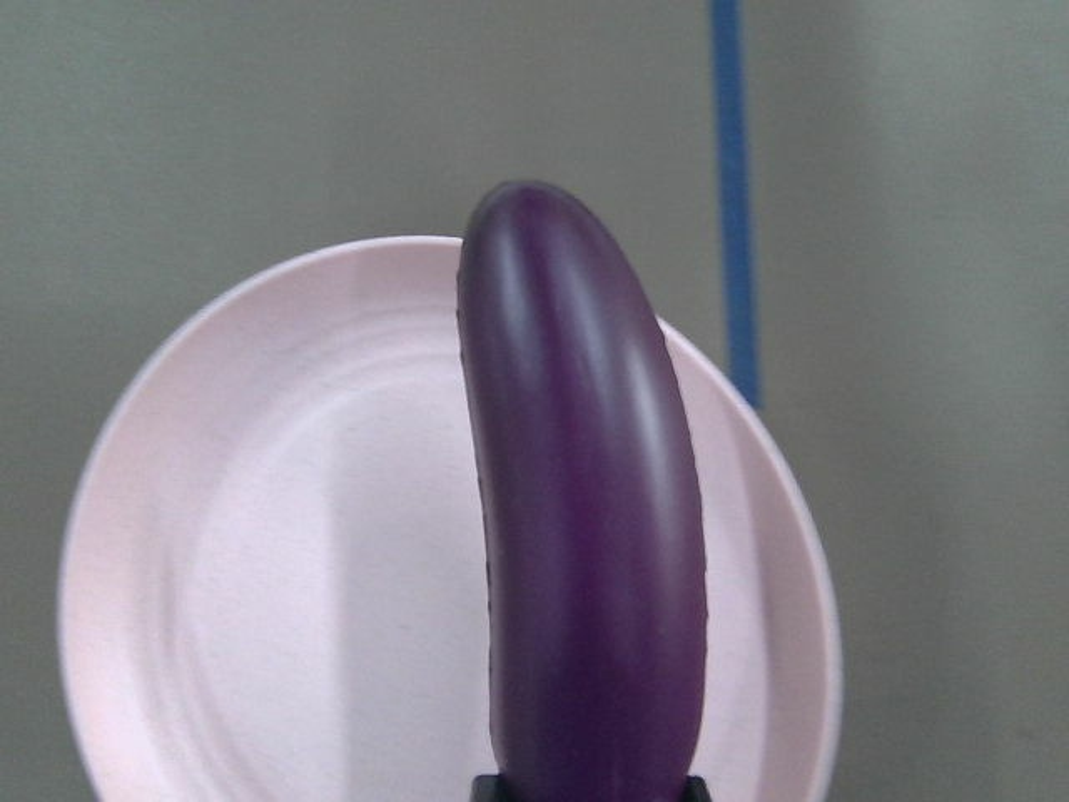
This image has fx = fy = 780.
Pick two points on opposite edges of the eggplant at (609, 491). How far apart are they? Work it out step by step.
Actual size ≈ 4.1 cm
Opposite edges: (481, 495), (698, 489)
Size in the image = √((698 - 481)² + (495 - 489)²) = 217 px
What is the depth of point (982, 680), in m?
0.229
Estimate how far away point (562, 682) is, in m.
0.132
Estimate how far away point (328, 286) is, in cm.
24.0
